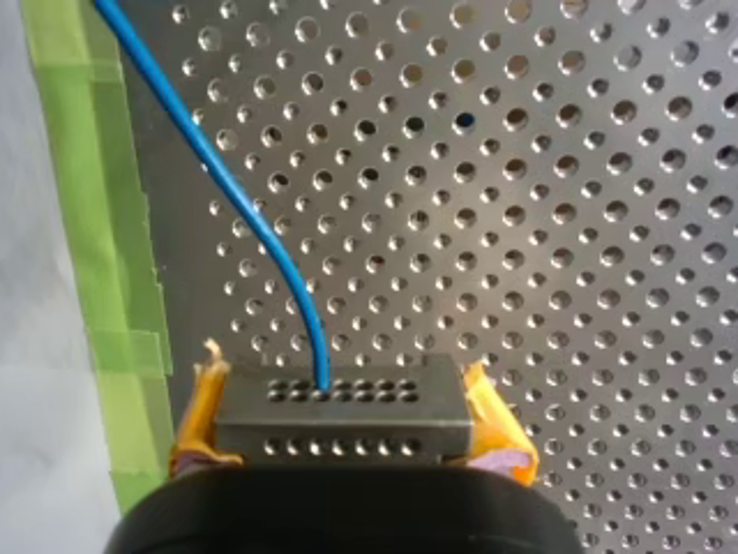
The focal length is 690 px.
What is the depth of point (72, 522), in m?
0.424
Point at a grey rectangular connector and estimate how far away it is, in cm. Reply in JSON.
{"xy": [344, 430], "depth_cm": 10.8}
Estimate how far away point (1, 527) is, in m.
0.438
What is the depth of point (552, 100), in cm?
27.2
